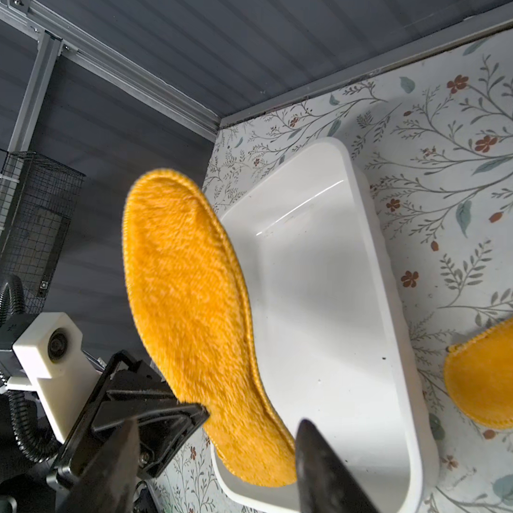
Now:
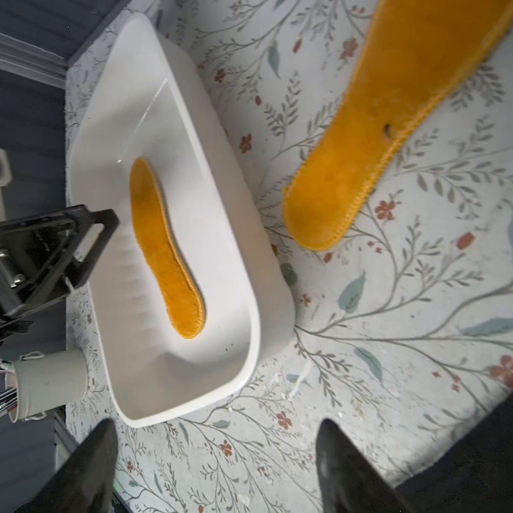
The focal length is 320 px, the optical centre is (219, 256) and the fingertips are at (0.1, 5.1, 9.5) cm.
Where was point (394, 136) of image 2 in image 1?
out of view
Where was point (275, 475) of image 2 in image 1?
out of view
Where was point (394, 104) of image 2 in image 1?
out of view
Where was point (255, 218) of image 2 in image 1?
[411, 358]
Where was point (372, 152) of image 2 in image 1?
out of view
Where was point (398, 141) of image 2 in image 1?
out of view
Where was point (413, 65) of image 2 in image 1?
out of view
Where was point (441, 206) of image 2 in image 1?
out of view
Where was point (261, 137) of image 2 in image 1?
[431, 282]
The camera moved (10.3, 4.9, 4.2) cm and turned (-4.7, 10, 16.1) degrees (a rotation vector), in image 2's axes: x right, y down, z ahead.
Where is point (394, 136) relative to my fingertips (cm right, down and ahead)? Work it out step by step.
In image 1: out of view, so can't triangulate
Estimated depth ≈ 20.1 cm
Right of the camera ≈ 11.1 cm
Down from the camera ≈ -7.0 cm
Offset = (right, down, depth) − fingertips = (11.1, -7.0, 20.1) − (0.1, 5.1, 9.5) = (11.0, -12.1, 10.6) cm
Between the fingers? no
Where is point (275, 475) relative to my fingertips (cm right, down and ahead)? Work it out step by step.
In image 1: out of view, so can't triangulate
Estimated depth ≈ 28.3 cm
Right of the camera ≈ 5.0 cm
Down from the camera ≈ 18.2 cm
Offset = (right, down, depth) − fingertips = (5.0, 18.2, 28.3) − (0.1, 5.1, 9.5) = (4.9, 13.1, 18.8) cm
Between the fingers? no
